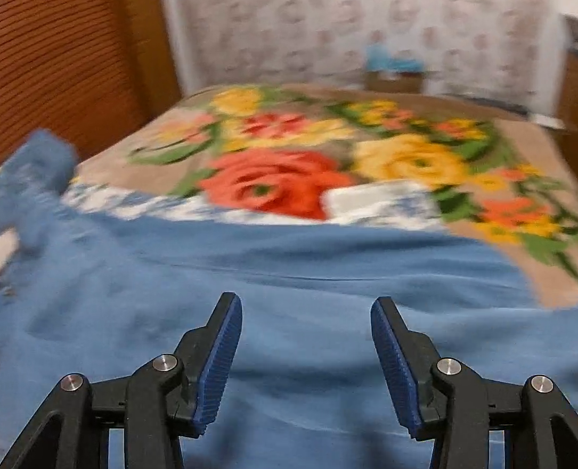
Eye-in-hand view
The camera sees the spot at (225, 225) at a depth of twenty-seven centimetres.
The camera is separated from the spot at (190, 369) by eight centimetres.
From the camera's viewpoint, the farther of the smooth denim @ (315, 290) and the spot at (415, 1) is the spot at (415, 1).
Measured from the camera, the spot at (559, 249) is fifty-two centimetres away.
